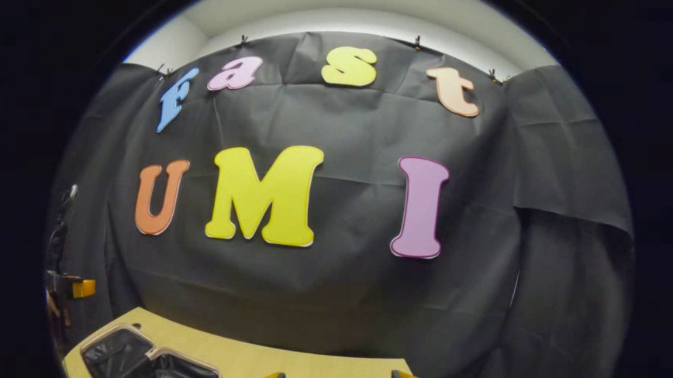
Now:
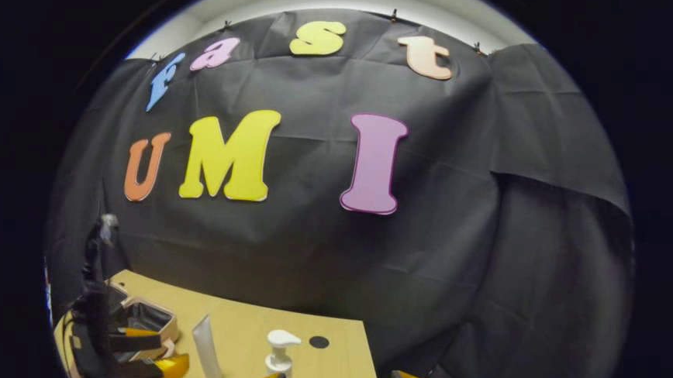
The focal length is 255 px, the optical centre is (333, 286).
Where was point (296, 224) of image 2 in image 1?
[342, 269]
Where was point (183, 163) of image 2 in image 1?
[209, 198]
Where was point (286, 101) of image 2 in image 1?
[324, 137]
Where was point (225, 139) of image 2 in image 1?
[260, 175]
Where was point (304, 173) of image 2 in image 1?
[351, 219]
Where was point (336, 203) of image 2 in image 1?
[386, 249]
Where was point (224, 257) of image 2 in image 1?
[262, 303]
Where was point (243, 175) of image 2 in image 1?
[285, 218]
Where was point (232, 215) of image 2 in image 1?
[273, 261]
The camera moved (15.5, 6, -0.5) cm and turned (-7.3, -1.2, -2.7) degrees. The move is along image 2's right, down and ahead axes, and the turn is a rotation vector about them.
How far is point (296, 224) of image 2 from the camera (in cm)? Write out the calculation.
Match in image 1: (342, 269)
Lens distortion: too large to triangulate
Depth ≈ 72.6 cm
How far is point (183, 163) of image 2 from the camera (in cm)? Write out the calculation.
Match in image 1: (209, 198)
Lens distortion: too large to triangulate
Depth ≈ 65.9 cm
